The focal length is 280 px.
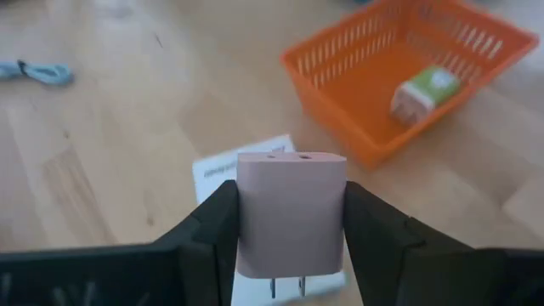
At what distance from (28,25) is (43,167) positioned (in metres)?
0.274

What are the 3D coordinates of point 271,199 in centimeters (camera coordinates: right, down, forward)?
(0.0, 1.7, 9.6)

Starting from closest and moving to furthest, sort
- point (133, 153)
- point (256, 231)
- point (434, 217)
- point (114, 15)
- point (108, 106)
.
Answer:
point (256, 231) → point (434, 217) → point (133, 153) → point (108, 106) → point (114, 15)

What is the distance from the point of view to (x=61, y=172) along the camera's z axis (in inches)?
10.33

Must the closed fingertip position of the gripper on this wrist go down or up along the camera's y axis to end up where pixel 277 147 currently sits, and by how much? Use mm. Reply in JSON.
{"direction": "up", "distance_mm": 22}

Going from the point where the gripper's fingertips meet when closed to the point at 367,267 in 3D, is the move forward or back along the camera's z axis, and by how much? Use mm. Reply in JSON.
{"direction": "back", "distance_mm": 26}

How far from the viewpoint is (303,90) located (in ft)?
0.712

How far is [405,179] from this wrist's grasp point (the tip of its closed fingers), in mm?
138

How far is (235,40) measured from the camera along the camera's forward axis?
0.320 m

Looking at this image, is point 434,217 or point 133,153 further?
point 133,153

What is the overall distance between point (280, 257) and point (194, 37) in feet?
1.015

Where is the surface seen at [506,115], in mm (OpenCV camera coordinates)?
(194, -30, 225)

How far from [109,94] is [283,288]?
0.903 feet

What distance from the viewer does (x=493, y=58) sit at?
21.9 centimetres

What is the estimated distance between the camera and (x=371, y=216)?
0.080 m

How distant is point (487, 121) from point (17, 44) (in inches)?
22.41

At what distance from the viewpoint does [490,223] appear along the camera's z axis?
0.616 feet

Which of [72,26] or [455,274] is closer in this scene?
[455,274]

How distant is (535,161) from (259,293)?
222 mm

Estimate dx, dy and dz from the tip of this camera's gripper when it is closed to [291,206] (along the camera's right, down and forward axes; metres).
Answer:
(-0.004, 0.001, -0.012)

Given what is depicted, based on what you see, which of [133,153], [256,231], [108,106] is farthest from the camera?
[108,106]

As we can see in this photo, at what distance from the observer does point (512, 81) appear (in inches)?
9.46

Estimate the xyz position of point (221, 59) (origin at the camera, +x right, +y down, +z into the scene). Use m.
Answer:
(-0.056, -0.104, 0.308)

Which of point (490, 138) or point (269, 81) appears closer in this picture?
point (490, 138)

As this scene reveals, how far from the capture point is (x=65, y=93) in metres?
0.318

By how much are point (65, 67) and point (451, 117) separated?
415 millimetres

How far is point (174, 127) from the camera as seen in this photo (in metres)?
0.269
